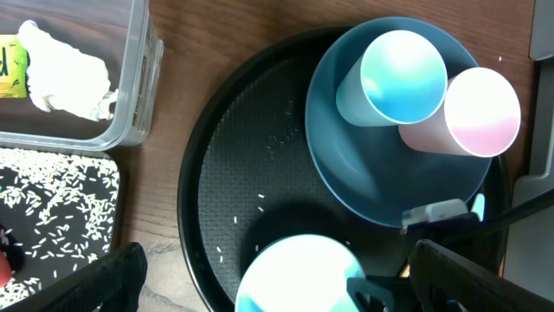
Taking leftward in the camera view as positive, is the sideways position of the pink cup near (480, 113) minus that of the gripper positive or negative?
Negative.

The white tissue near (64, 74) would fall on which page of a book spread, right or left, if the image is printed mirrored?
Right.

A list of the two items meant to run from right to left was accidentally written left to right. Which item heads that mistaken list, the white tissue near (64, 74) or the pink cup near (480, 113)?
The white tissue.

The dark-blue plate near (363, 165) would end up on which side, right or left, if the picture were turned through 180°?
Left.

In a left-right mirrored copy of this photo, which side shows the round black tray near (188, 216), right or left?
Right.

